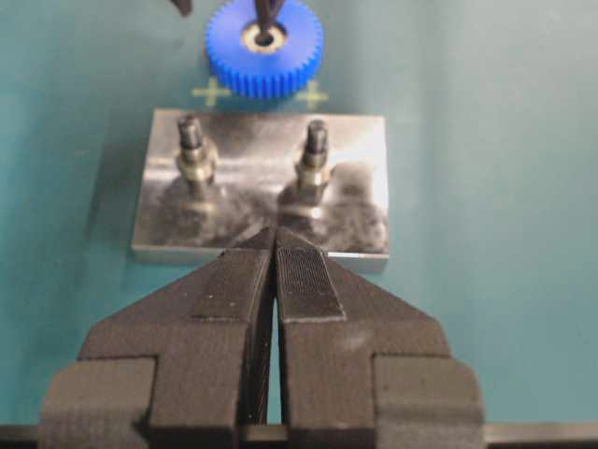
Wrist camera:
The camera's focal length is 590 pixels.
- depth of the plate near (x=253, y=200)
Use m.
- 0.358 meters.
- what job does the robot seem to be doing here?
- it seems to be putting together gears by fitting them onto metal pegs.
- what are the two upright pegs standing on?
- a shiny metal block
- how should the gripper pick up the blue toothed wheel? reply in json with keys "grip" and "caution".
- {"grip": "close the jaws gently on opposite sides of the rim", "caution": "keep it level and don't squash the teeth"}
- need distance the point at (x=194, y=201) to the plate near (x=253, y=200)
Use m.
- 0.035 meters.
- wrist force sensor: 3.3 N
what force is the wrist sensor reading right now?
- 3.3 N
